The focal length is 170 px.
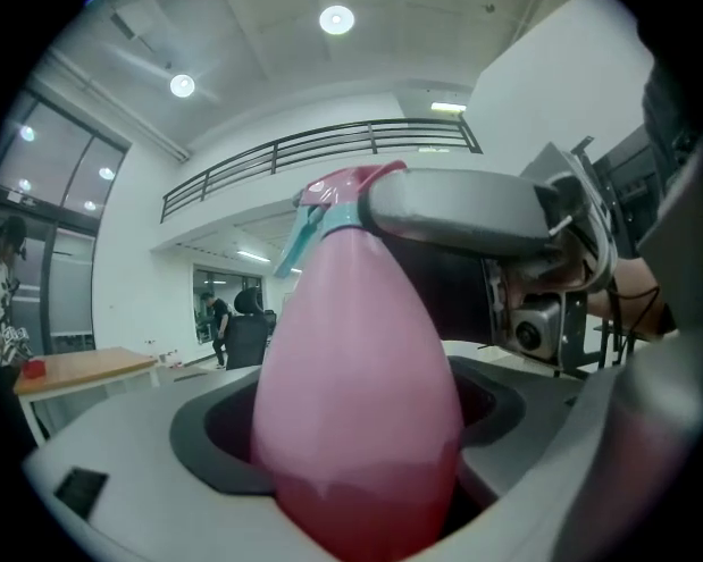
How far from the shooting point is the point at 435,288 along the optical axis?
10.6 centimetres

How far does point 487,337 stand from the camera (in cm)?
9.0

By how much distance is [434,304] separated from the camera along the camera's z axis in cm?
10.7

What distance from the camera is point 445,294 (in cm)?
10.4

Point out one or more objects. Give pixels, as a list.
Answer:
- spray bottle [359,389]

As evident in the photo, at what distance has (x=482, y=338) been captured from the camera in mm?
93

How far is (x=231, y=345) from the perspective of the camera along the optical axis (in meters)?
1.076
